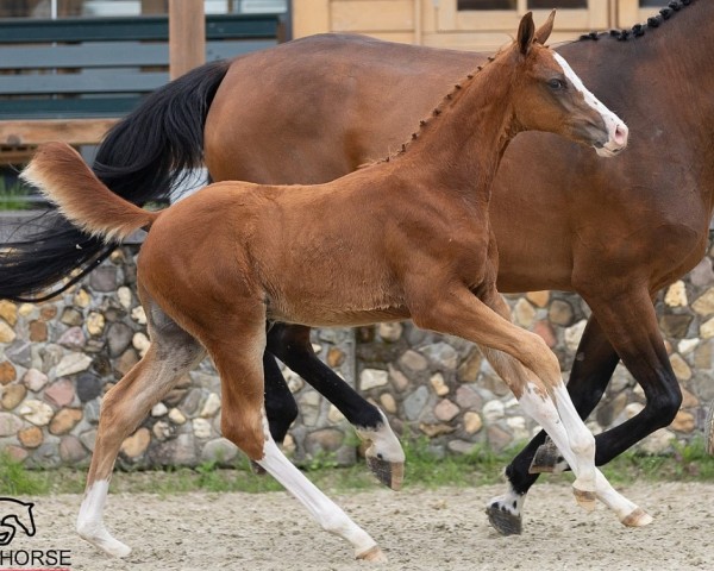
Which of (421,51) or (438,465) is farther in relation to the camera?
(438,465)

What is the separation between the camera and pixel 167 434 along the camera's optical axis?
14.0m

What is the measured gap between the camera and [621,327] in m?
10.1

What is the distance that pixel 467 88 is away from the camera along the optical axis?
9047mm

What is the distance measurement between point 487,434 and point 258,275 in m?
5.15

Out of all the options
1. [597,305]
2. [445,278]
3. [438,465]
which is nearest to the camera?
[445,278]

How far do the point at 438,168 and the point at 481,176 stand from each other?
0.49 feet

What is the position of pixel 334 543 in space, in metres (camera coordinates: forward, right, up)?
(10.62, -0.09, -1.03)

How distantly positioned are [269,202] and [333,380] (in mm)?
2399

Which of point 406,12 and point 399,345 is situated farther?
point 406,12

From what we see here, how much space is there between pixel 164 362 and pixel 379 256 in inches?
46.3

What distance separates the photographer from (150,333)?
32.1 ft

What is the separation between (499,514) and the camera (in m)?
10.7

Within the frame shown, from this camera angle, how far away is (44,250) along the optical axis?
10.8 metres

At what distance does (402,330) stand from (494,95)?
530 centimetres

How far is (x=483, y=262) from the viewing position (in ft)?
28.9

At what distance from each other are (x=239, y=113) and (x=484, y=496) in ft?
8.24

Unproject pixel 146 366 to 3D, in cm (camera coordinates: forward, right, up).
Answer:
(967, -76, -30)

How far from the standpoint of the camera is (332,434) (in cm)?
1396

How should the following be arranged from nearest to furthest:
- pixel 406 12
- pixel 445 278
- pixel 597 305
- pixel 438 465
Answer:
pixel 445 278 → pixel 597 305 → pixel 438 465 → pixel 406 12

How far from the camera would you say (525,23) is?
28.3ft

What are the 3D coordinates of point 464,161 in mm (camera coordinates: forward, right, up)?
(8945, 361, 417)

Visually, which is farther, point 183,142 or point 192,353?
point 183,142
